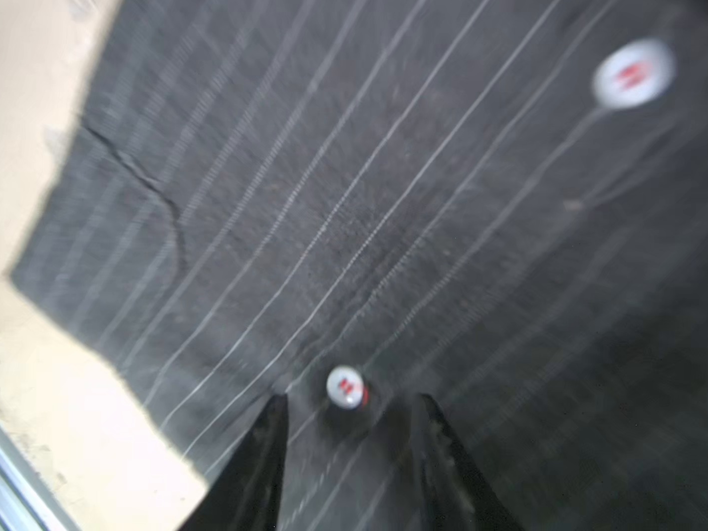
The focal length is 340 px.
With pixel x growing to the right, is the white button at 636,72's x-coordinate smaller or larger than the gripper's in the camera image?

larger

Should the camera pan right to bring the white button at 636,72 to the centre of the shot?

yes

